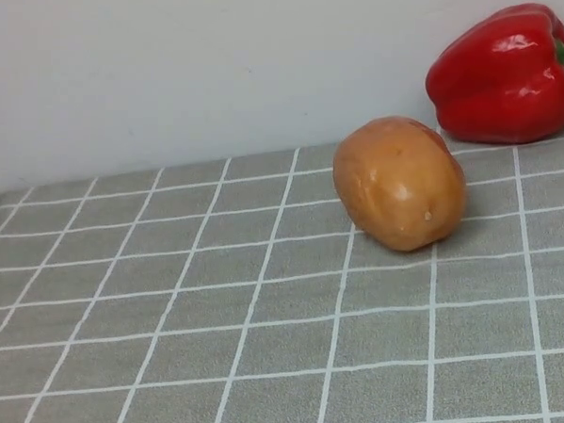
1. how far between the potato near 395,170 and the pepper near 505,82
Measure in inches. No need to be exact. Number only.
4
2. Pick the farther one: the pepper near 505,82 or the potato near 395,170.
pepper
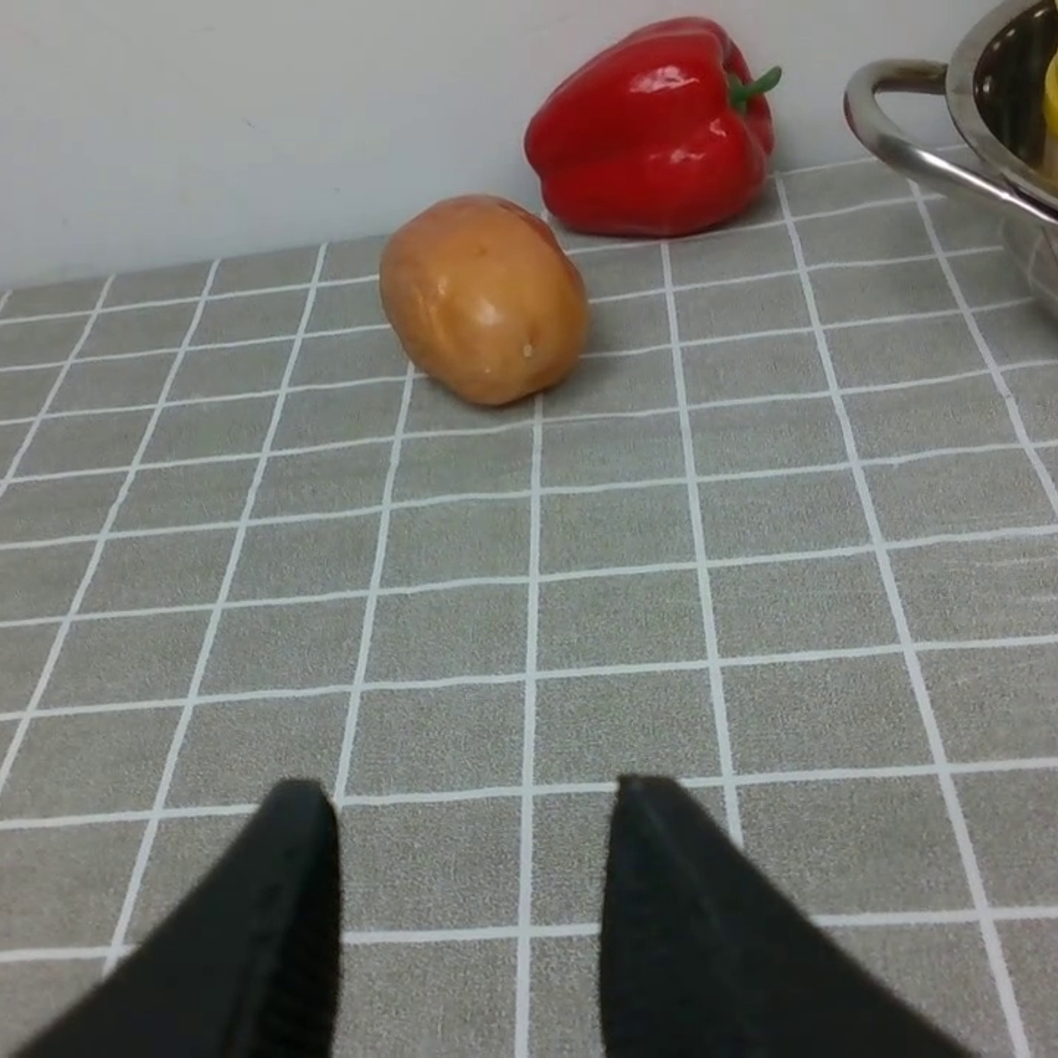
3. how far between the pepper near 648,141 and the potato near 478,276
Measure in inches. No need to be exact. Number only.
4
4. Pick the farther one: the pepper near 648,141 or the potato near 478,276.
pepper
